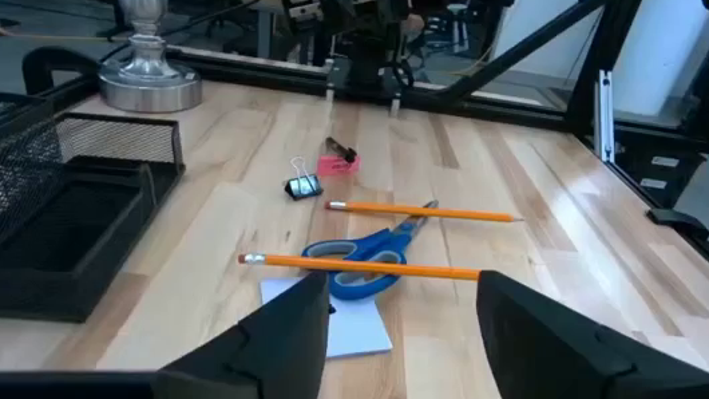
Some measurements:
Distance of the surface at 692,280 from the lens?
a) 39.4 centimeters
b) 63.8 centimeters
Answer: a
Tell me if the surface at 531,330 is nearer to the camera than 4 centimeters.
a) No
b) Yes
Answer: a
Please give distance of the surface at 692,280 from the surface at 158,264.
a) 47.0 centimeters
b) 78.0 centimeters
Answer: a
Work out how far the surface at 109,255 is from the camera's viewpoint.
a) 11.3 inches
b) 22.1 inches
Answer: a
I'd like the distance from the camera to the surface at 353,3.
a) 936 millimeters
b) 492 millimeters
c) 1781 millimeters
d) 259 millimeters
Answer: b
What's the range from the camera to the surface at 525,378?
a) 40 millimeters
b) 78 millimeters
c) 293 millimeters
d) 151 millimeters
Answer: b
